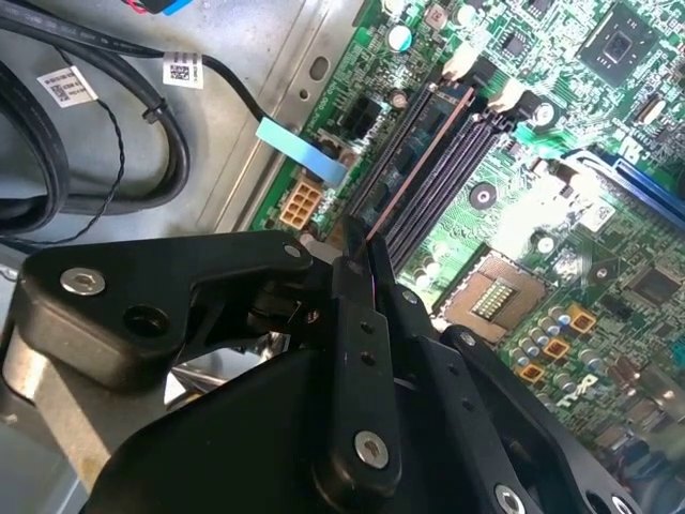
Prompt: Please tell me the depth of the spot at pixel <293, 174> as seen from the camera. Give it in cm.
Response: 17.4 centimetres

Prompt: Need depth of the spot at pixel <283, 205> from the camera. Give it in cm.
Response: 17.9 centimetres

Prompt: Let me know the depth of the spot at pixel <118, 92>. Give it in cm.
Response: 16.9 centimetres

